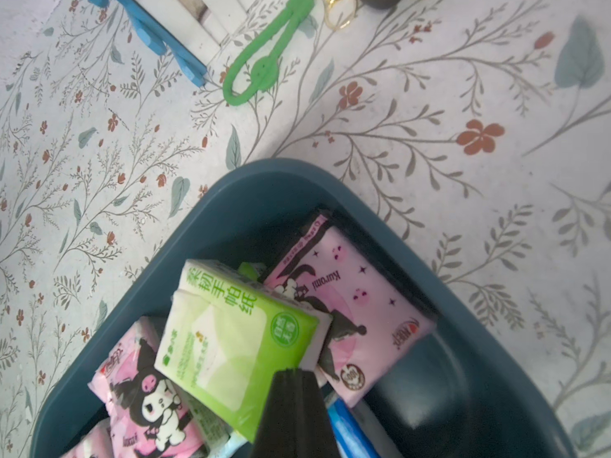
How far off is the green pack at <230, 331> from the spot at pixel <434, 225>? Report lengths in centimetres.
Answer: about 11.2 centimetres
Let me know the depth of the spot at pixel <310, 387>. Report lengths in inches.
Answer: about 3.3 inches
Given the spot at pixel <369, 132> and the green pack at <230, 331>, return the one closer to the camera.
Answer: the green pack at <230, 331>
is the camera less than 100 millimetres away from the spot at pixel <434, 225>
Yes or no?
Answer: no
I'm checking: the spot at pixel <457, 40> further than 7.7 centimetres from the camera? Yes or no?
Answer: yes
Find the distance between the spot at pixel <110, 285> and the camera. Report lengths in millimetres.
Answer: about 247 millimetres
